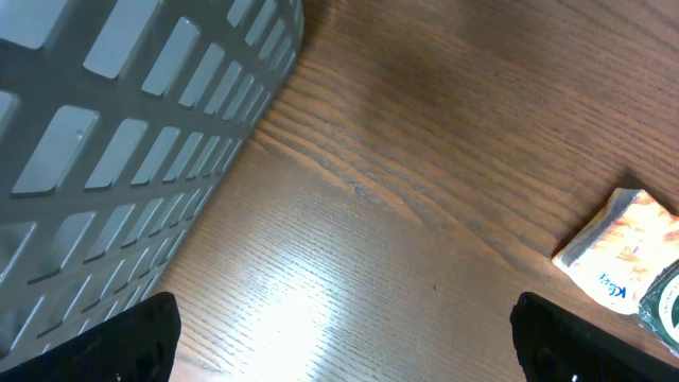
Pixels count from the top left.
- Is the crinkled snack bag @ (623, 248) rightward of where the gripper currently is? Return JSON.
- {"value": true}
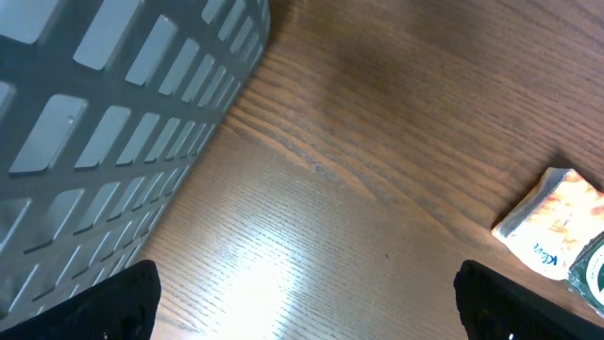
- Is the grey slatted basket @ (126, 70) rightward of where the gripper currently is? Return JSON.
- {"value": false}
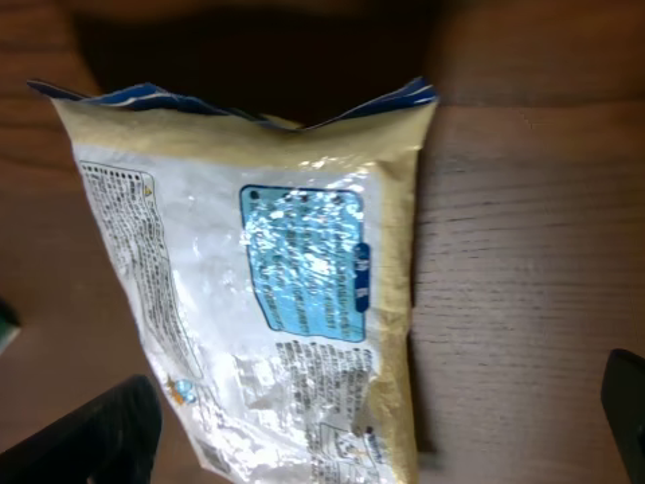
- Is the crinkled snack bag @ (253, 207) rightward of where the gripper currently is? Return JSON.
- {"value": false}
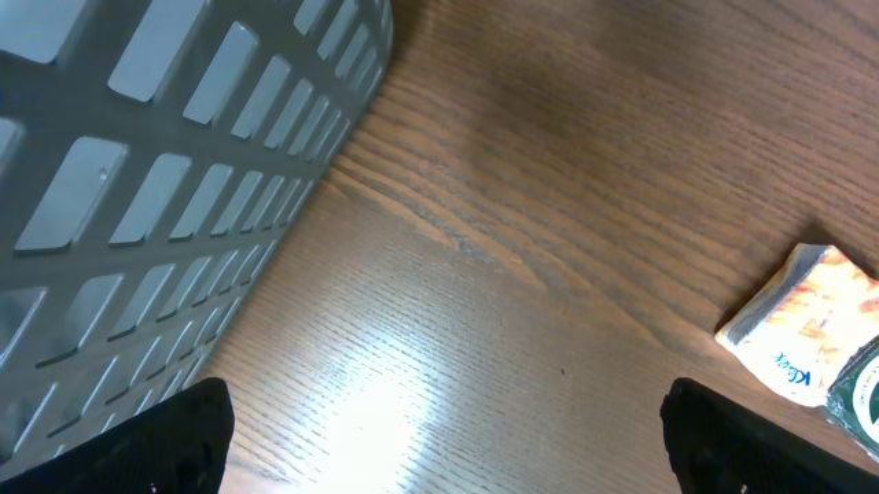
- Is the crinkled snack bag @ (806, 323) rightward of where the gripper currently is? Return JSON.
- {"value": true}
